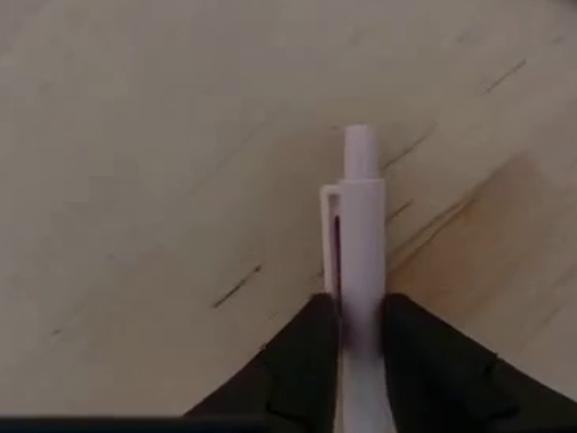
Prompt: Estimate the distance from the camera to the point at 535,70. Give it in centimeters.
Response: 10.7cm

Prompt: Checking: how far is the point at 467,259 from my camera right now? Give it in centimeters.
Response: 11.1cm

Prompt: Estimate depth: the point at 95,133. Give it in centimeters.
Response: 11.4cm

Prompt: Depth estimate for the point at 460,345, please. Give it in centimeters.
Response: 7.7cm

